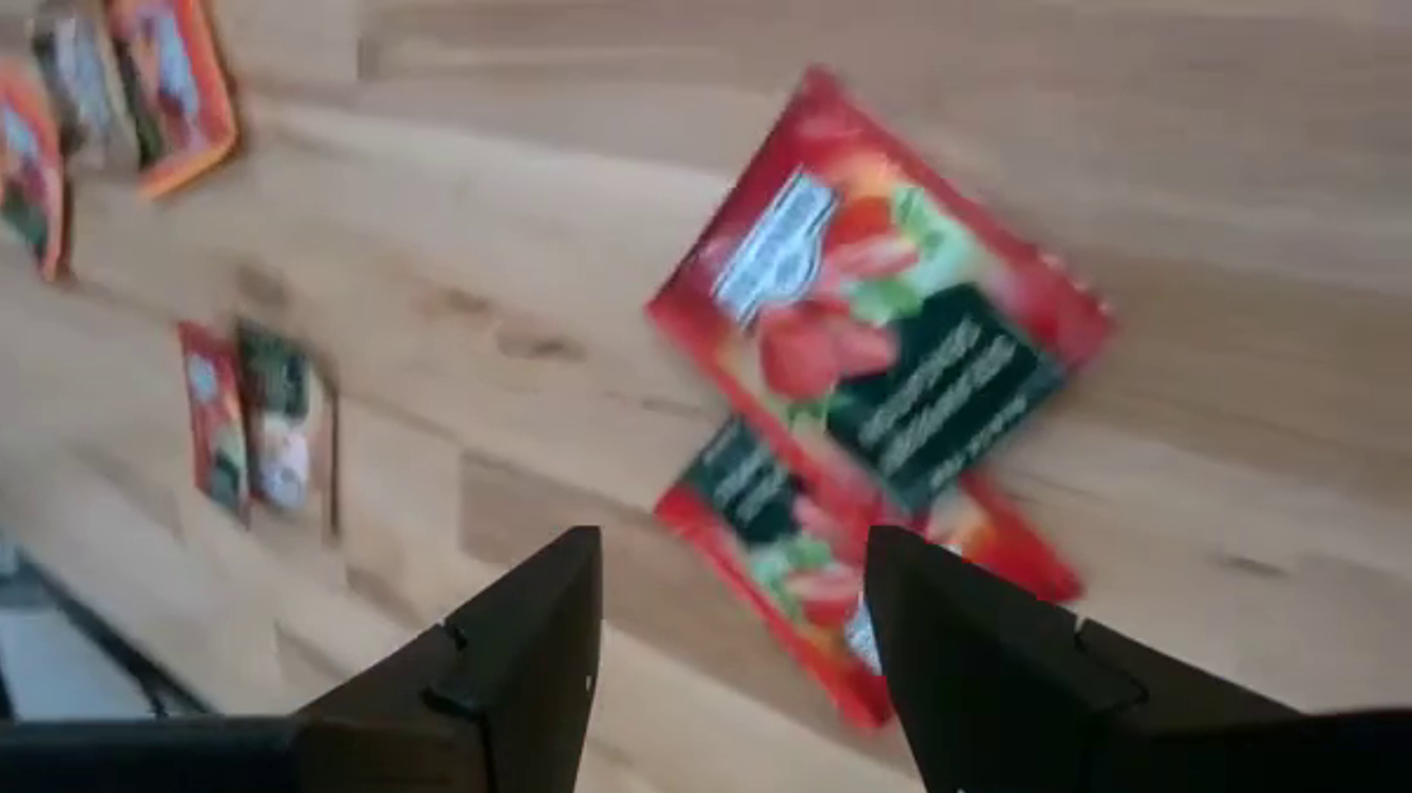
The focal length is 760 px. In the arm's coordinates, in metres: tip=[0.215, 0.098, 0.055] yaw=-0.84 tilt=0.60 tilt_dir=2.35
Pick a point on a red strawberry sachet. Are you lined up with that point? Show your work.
Red strawberry sachet: pixel (883, 324)
Spot straight below the gripper: (891, 422)
Offset right in the picture ≈ -0.005 m
Offset up in the picture ≈ 0.020 m
Picture right, in the arm's axes = (cos(yaw), sin(yaw)) = (cos(-0.84), sin(-0.84)) = (0.667, -0.745)
Picture up, in the arm's axes = (-sin(yaw), cos(yaw)) = (0.745, 0.667)
Move = offset right * picture right + offset up * picture up = -0.005 * (0.667, -0.745) + 0.020 * (0.745, 0.667) = (0.012, 0.017) m
Target = tip + move = (0.215, 0.098) + (0.012, 0.017) = (0.227, 0.115) m
Distance to move = sqrt(0.012^2 + 0.017^2) = 0.021 m
Lined up (within 0.02 m)? 0.021 >= 0.02, so no
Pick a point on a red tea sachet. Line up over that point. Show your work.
Red tea sachet: pixel (209, 362)
Spot straight below the gripper: (891, 422)
Offset right in the picture ≈ -0.267 m
Offset up in the picture ≈ -0.032 m, ignoring height (the point only appears above the landing spot because of the viewpoint)
Picture right, in the arm's axes = (cos(yaw), sin(yaw)) = (cos(-0.84), sin(-0.84)) = (0.667, -0.745)
Picture up, in the arm's axes = (-sin(yaw), cos(yaw)) = (0.745, 0.667)
Move = offset right * picture right + offset up * picture up = -0.267 * (0.667, -0.745) + (-0.032) * (0.745, 0.667) = (-0.202, 0.178) m
Target = tip + move = (0.215, 0.098) + (-0.202, 0.178) = (0.013, 0.276) m
Distance to move = sqrt((-0.202)^2 + 0.178^2) = 0.269 m
Lined up to begin with (within 0.02 m)? 0.269 >= 0.02, so no
